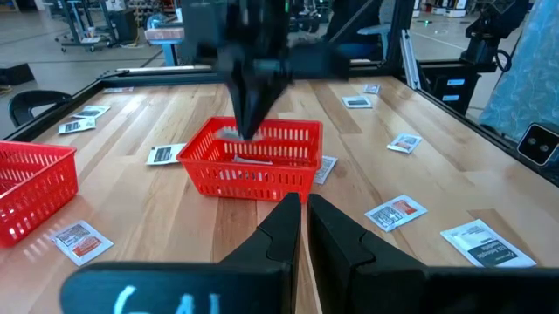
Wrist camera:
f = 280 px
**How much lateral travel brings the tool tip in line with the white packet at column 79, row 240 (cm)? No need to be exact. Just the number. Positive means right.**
-21

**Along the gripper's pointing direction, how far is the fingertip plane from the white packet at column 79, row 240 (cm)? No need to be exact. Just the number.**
14

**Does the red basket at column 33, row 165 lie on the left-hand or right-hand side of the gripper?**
left

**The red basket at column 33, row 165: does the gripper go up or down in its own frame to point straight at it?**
down

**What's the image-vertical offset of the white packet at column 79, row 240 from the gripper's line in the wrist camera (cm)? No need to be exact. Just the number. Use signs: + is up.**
-12

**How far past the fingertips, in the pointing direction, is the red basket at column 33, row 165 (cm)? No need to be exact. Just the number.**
22

